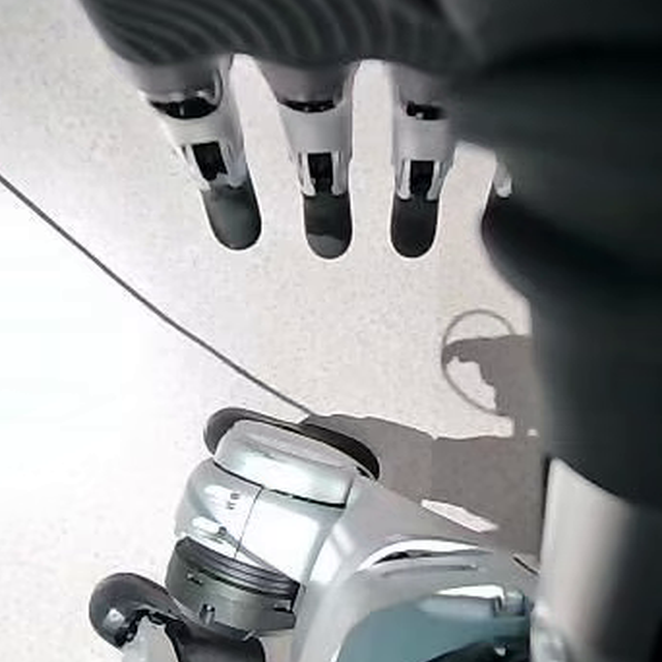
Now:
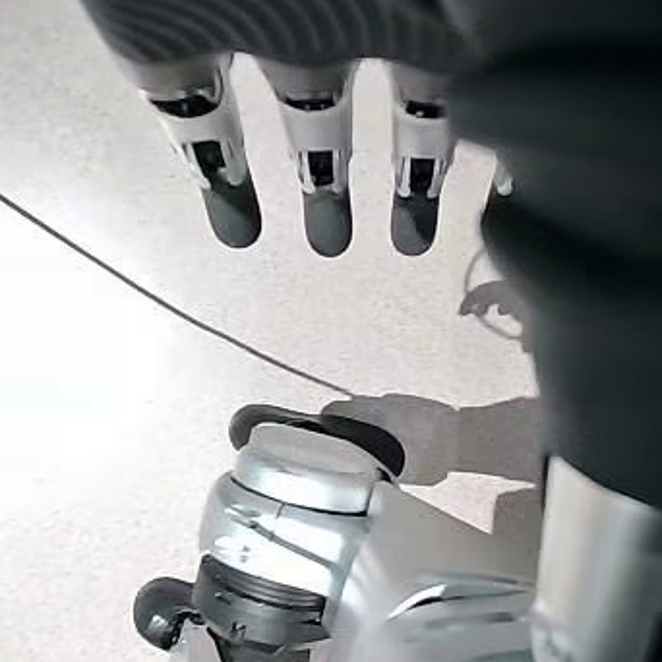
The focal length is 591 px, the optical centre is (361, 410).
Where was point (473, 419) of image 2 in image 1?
[448, 447]
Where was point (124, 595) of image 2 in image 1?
[79, 590]
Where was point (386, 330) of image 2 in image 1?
[370, 345]
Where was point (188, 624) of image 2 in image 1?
[146, 622]
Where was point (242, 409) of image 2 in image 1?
[220, 411]
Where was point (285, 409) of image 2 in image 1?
[264, 415]
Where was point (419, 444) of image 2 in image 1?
[393, 460]
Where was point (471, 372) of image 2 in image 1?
[450, 394]
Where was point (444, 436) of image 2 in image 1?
[418, 456]
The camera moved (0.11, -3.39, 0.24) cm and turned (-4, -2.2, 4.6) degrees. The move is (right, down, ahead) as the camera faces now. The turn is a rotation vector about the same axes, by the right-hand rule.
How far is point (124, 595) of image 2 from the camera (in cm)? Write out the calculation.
In image 1: (79, 590)
Lens distortion: small
Corrected for the turn = (79, 590) rotated by (4, 2.2, -4.6) degrees = (125, 563)
Shift in y = 563 - 595 = -32 px
Pixels from centre = 563 - 410 = 153 px
Depth = (focal length * move down - pixels from centre * move ahead) / shift = (591 * (-3.39) - 153 * 0.24) / (-32) = (-2003.49 - 36.72) / (-32) = -2040.21 / (-32) = 63.8 cm
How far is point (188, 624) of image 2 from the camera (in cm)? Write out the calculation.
In image 1: (146, 622)
Lens distortion: small
Corrected for the turn = (146, 622) rotated by (4, 2.2, -4.6) degrees = (191, 589)
Shift in y = 589 - 624 = -35 px
Pixels from centre = 589 - 410 = 179 px
Depth = (focal length * move down - pixels from centre * move ahead) / shift = (591 * (-3.39) - 179 * 0.24) / (-35) = (-2003.49 - 42.96) / (-35) = -2046.45 / (-35) = 58.5 cm
